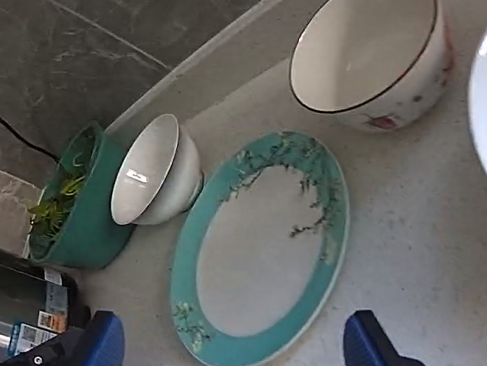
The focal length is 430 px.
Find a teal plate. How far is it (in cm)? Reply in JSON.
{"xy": [262, 242], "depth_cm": 33.4}
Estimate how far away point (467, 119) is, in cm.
23.2
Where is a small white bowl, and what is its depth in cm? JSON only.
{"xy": [152, 166], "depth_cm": 46.0}
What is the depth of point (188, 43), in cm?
42.5
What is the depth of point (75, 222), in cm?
46.8
